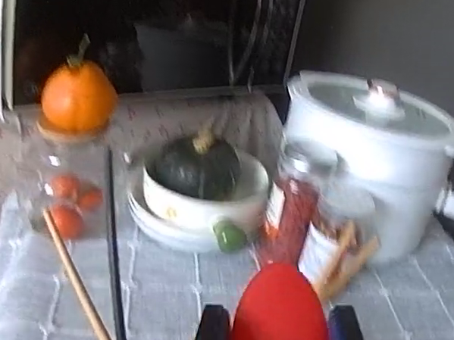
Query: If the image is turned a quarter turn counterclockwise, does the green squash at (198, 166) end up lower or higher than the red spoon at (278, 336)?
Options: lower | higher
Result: lower
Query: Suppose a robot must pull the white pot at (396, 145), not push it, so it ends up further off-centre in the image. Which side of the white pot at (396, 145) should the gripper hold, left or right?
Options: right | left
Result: right
